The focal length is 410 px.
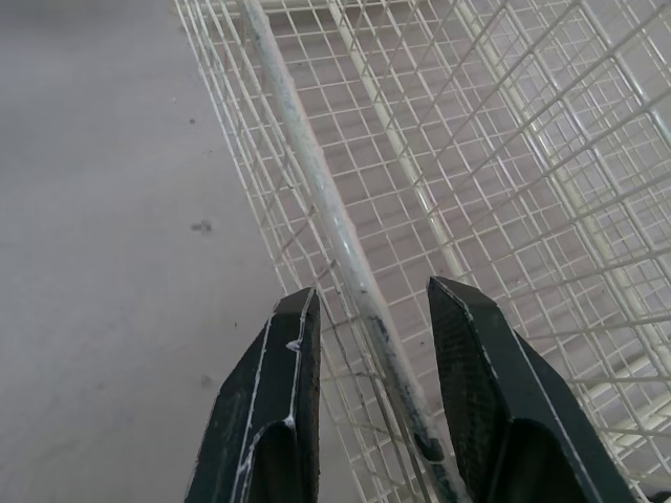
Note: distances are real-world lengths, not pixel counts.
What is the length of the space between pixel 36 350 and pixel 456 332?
5.80 inches

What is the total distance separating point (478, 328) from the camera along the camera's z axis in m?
0.07

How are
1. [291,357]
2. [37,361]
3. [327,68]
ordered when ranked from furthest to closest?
1. [327,68]
2. [37,361]
3. [291,357]

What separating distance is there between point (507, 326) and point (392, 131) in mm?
164

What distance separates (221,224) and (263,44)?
9.6 cm

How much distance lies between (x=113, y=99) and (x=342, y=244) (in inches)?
5.98

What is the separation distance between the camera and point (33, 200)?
0.521 ft

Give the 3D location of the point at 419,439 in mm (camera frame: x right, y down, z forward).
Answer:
(15, 32, 71)

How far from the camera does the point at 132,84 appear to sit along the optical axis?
7.15 inches

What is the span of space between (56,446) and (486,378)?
0.15 m

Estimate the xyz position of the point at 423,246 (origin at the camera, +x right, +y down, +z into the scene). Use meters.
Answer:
(0.043, -0.004, 0.199)

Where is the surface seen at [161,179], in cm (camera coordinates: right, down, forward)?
(-7.3, -3.2, 17.3)

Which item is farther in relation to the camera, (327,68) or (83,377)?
(327,68)

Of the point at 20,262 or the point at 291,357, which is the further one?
the point at 20,262

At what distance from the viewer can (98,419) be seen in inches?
5.66

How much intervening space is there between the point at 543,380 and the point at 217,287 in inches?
5.15

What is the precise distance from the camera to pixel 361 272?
3.17 inches

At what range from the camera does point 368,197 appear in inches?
7.89

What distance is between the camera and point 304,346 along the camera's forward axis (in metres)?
0.07

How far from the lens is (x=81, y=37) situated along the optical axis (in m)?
0.18

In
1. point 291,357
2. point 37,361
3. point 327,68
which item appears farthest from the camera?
point 327,68

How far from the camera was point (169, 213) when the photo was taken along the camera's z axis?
0.558 ft
